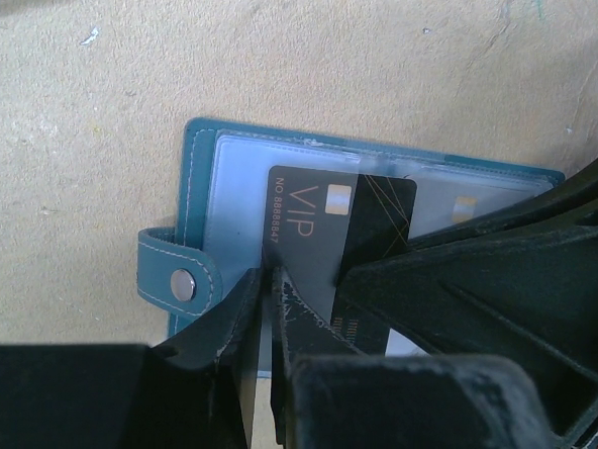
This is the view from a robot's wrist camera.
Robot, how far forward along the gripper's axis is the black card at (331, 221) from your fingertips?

1.6 cm

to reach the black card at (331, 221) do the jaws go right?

yes

